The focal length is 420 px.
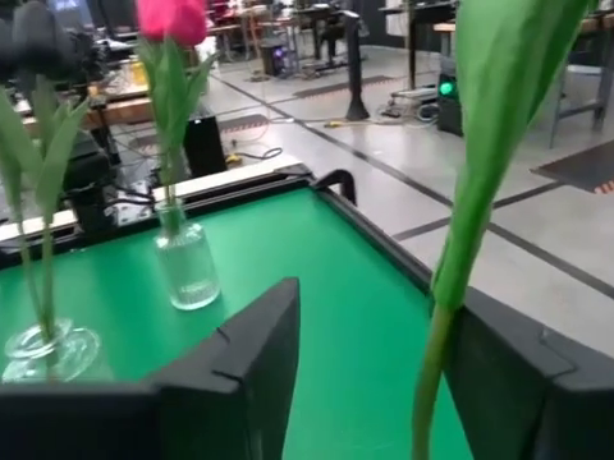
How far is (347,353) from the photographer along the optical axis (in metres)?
0.415

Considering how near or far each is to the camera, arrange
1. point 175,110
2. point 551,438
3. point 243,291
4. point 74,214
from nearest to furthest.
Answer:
point 551,438
point 175,110
point 243,291
point 74,214

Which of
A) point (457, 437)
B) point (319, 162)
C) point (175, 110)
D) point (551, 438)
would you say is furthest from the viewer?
point (319, 162)

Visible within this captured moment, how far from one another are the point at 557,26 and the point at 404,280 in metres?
0.458

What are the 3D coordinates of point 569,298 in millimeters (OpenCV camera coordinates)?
(1046, 272, 1615)

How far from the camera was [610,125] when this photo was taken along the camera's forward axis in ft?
10.733

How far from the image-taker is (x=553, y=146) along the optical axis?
3.061 m

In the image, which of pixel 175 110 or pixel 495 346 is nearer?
pixel 495 346

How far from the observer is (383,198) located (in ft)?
8.747

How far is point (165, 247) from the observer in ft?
1.564

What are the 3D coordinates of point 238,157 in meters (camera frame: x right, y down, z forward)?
(-0.580, -0.616, 3.568)

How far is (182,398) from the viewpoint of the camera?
0.129 feet

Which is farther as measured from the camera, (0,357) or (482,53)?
(0,357)

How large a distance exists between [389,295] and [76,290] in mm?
428

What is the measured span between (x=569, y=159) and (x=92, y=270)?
3109 mm

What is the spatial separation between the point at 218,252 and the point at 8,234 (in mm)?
389

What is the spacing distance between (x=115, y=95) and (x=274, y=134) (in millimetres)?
2501

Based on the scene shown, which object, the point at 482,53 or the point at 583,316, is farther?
the point at 583,316

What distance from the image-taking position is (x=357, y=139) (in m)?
3.798

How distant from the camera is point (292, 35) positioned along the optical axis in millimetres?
5909

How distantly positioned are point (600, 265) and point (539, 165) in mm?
1220

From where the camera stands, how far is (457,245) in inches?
3.25

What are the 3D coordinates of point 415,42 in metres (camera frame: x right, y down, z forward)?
(1.100, -1.902, 4.180)
